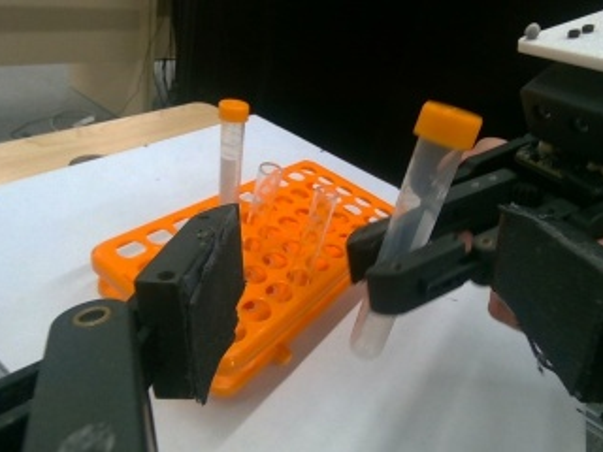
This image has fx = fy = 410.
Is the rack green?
No, it's orange.
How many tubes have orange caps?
Two
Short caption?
Gripper holding a tube near a rack
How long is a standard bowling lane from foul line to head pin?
A standard bowling lane is 60 feet, or about 18.3 metres, from the foul line to the head pin.
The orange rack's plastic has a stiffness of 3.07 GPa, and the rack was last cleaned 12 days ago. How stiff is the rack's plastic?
The rack's plastic has a stiffness of 3.07 GPa.
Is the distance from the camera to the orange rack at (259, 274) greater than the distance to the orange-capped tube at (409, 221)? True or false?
True.
